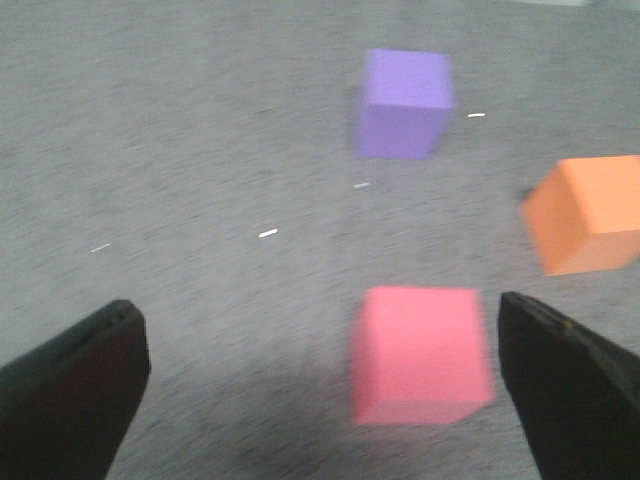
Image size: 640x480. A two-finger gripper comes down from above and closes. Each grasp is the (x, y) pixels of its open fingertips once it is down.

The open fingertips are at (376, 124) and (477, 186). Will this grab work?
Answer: No

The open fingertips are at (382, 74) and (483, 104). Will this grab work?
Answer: No

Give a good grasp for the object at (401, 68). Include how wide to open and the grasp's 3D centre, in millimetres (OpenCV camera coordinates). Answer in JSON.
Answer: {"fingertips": [[350, 87], [451, 134]], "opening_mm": 90, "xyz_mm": [63, -86, 393]}

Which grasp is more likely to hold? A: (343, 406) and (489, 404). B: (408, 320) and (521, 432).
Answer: A

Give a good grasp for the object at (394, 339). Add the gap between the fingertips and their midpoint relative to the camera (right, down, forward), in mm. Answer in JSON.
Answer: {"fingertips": [[337, 350], [487, 366]], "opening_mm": 88, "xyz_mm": [53, 81, 285]}

